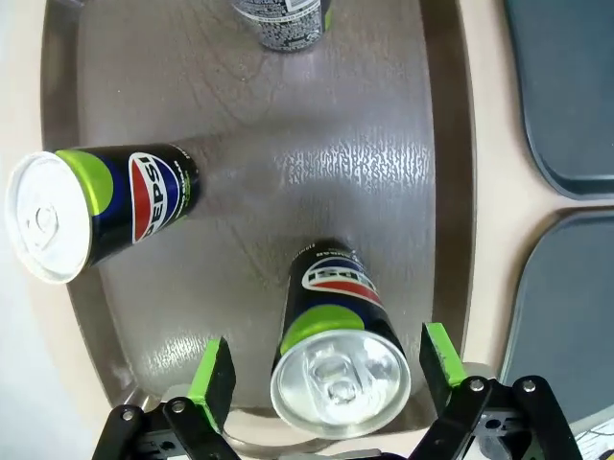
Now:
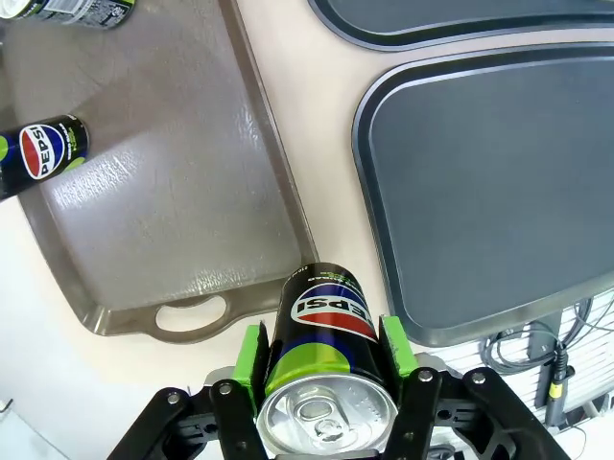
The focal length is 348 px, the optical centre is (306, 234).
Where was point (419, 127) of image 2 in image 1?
[564, 271]
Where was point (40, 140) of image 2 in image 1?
[155, 184]
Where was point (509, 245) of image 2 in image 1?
[584, 375]
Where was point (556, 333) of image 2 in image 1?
hidden
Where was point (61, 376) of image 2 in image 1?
[47, 431]
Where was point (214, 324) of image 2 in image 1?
[309, 442]
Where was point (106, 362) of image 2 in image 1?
hidden
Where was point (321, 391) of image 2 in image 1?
moved
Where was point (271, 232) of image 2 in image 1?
hidden
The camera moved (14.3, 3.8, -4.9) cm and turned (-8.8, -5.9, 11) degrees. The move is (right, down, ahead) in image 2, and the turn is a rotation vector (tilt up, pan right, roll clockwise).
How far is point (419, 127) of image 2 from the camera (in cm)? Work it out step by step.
Same point in image 1: (564, 271)
Lens distortion: too large to triangulate
Estimated depth: about 25.3 cm
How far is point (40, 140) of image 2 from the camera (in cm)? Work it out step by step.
Same point in image 1: (155, 184)
Lens distortion: too large to triangulate
Estimated depth: about 20.4 cm
